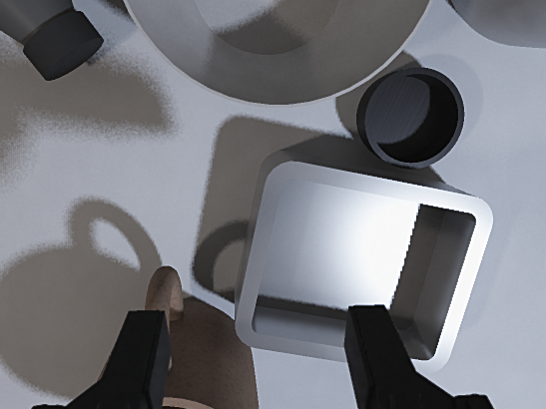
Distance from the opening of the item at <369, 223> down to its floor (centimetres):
3
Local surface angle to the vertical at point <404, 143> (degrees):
90
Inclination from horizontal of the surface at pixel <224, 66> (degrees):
67
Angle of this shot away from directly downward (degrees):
15
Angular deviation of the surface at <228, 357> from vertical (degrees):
1
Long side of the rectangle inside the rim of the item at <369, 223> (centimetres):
9
